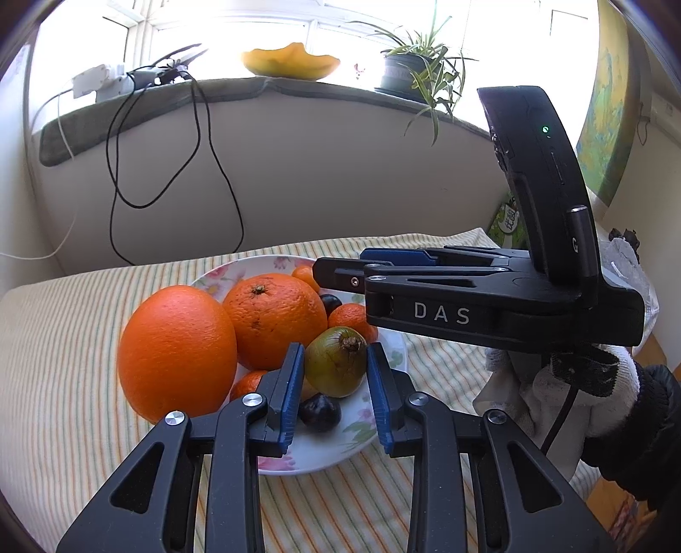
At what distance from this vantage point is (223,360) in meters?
0.111

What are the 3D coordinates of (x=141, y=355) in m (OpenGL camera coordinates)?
(-0.082, -0.031, -0.085)

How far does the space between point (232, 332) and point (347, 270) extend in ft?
0.237

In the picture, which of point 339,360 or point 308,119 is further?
point 308,119

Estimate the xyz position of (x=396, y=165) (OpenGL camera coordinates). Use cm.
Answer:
(12.5, 24.0, -48.7)

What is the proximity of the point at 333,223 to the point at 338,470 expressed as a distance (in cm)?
46.7

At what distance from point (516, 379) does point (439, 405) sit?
6.0 centimetres

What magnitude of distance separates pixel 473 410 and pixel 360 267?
0.155 m

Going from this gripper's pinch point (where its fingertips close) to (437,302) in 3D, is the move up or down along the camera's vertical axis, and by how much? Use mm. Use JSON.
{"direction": "up", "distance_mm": 28}

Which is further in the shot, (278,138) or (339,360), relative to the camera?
(278,138)

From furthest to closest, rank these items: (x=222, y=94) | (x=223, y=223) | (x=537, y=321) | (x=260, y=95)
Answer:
1. (x=223, y=223)
2. (x=260, y=95)
3. (x=222, y=94)
4. (x=537, y=321)

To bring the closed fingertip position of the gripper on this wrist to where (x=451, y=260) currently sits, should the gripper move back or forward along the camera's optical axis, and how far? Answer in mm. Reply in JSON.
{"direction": "forward", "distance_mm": 25}

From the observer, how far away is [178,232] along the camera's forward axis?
0.407 m

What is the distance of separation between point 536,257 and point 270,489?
18.6 centimetres

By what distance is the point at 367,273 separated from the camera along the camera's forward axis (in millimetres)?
124

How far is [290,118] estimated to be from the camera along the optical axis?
355mm

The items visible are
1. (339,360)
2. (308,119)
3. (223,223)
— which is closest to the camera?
(339,360)

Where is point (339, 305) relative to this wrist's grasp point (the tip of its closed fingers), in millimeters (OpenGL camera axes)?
(4, 17, -72)

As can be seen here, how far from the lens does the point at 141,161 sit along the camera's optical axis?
294 millimetres

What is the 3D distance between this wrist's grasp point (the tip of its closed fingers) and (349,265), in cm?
4.9

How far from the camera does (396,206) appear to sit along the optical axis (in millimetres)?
563

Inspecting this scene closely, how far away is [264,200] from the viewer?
1.453 feet

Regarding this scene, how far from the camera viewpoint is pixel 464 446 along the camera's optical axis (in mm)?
62

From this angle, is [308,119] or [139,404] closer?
[139,404]

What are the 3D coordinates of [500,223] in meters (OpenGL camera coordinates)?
(0.526, 0.188, -0.696)

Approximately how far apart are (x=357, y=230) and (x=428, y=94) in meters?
0.329

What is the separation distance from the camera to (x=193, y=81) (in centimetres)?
25.7
